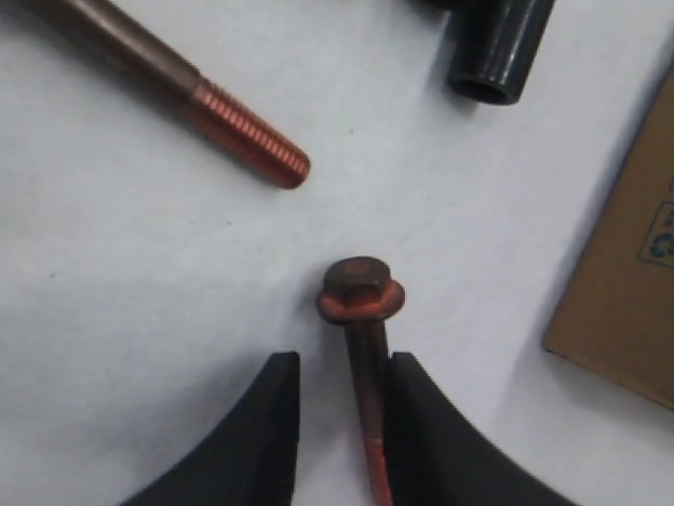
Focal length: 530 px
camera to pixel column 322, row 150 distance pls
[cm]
11.9 centimetres.
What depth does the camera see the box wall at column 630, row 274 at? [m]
0.152 metres.
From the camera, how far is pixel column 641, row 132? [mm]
162 millimetres.
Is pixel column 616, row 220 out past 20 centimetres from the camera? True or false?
False.
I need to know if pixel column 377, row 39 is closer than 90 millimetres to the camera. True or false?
False.
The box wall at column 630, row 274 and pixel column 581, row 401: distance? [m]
0.049 metres.
